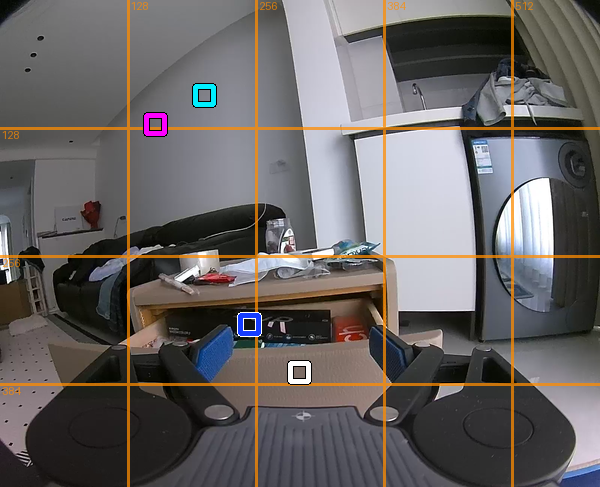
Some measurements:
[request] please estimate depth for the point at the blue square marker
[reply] 0.393 m
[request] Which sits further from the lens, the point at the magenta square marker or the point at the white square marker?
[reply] the point at the magenta square marker
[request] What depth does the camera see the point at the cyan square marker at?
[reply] 2.050 m
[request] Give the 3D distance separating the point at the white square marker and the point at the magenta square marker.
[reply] 3.143 m
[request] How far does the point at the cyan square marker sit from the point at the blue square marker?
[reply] 2.434 m
